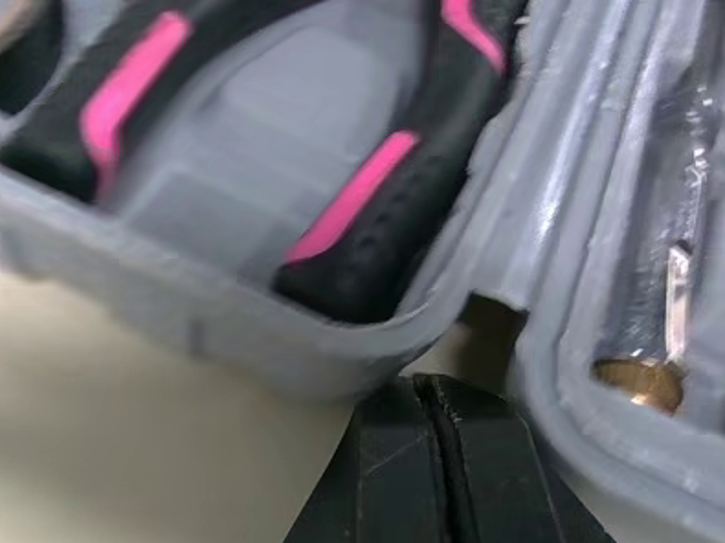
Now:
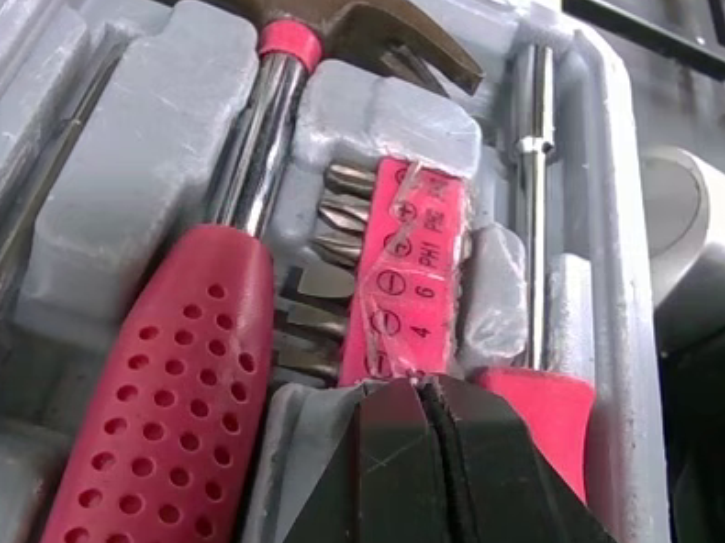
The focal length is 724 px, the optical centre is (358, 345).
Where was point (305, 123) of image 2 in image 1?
out of view
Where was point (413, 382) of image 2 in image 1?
on the gripper
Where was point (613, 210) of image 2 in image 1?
out of view
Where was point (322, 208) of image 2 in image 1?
out of view
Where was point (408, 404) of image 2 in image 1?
on the gripper
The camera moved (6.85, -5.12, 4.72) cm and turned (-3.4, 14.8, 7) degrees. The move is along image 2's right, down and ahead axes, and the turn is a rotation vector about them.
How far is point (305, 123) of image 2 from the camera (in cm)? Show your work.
Match in image 1: out of view, so can't triangulate
Depth by eye ≈ 12.2 cm
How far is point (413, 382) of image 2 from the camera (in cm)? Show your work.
Match in image 1: it moves with the camera, so can't triangulate
Depth by eye ≈ 9.7 cm
